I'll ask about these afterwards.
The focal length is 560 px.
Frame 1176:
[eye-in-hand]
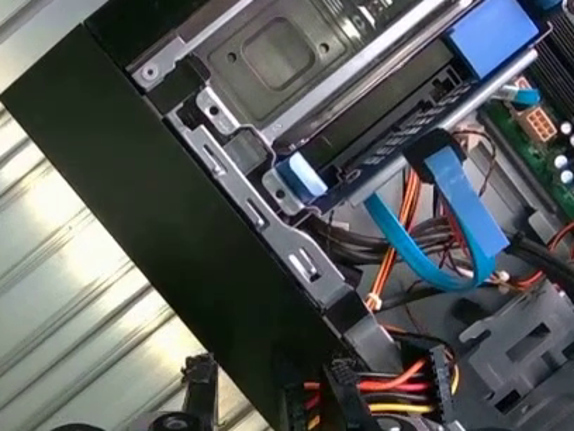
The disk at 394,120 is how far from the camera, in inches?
7.9

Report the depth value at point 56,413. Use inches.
13.6

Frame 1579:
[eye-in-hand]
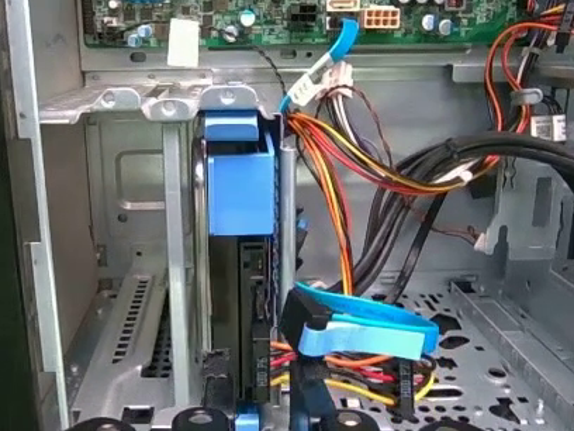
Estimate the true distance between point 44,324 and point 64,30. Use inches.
6.3

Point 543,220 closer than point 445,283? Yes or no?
yes

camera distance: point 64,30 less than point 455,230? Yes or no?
yes

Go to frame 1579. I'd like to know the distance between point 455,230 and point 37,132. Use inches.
11.0

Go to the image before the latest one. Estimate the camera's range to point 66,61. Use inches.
6.4

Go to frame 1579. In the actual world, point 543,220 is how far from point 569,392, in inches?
3.4

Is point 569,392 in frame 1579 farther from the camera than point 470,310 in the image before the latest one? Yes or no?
no

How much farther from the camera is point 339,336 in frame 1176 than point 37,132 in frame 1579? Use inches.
1.2

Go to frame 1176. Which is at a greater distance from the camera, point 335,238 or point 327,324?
point 335,238

